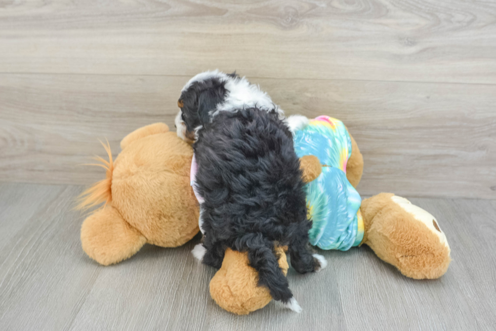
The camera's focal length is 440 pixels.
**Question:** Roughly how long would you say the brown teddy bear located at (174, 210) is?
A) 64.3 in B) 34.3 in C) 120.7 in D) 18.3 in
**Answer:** D

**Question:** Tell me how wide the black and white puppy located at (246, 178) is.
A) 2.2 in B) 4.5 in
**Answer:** B

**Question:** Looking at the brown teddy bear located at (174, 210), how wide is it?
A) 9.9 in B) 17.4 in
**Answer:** A

